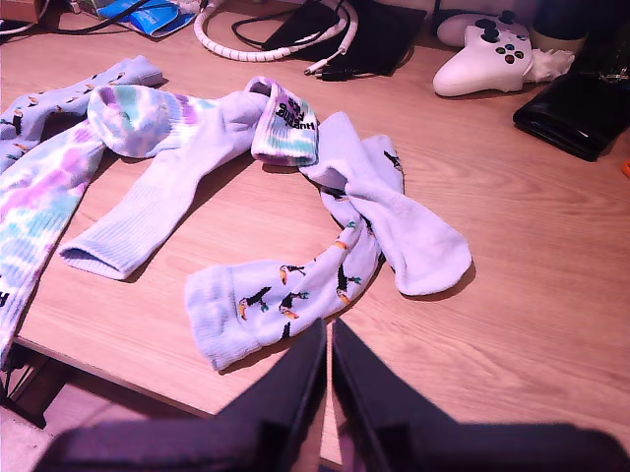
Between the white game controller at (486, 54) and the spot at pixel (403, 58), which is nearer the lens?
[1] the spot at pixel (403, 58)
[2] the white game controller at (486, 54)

2

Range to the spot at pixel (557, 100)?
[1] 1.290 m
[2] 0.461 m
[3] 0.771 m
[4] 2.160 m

2

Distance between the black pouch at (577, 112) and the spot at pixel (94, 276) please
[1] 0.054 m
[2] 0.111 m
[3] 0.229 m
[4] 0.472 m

4

